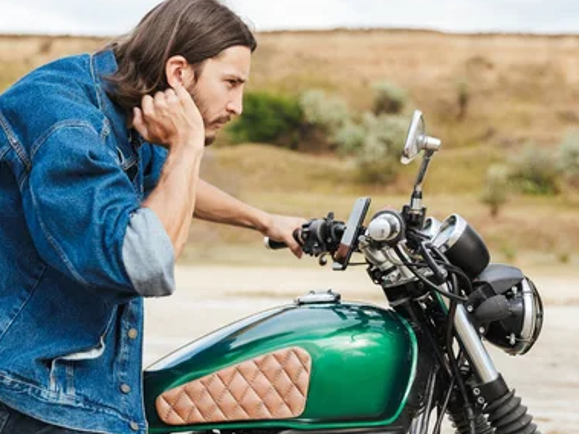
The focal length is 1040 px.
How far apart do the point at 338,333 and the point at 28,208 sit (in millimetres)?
829

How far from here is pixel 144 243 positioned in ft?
6.90

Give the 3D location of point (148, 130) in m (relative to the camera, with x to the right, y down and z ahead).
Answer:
(-0.32, -0.20, 2.37)

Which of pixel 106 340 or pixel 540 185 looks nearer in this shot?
pixel 106 340

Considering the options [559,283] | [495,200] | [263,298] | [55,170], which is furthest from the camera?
[495,200]

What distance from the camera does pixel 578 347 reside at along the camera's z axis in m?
10.8

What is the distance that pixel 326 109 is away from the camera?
56311 mm

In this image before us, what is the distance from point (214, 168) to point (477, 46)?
27.1 metres

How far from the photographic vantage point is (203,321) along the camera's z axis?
38.5ft

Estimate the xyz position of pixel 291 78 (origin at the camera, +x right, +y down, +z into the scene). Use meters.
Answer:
(0.09, -8.52, 63.97)

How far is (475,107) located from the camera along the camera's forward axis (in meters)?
60.1

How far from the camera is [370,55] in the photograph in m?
68.1

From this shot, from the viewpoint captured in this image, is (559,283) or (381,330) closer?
(381,330)

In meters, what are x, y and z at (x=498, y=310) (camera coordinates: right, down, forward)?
(0.52, 0.23, 2.64)

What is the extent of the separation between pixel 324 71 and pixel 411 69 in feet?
18.3

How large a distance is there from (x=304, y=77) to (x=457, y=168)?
17.9 m

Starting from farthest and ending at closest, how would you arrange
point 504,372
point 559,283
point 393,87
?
1. point 393,87
2. point 559,283
3. point 504,372

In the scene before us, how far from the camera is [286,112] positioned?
56438 mm

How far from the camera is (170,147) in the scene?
2362 mm

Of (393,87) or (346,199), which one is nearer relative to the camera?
(346,199)

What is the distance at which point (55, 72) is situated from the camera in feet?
7.66

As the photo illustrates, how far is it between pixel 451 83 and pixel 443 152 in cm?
1170

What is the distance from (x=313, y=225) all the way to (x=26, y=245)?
905mm
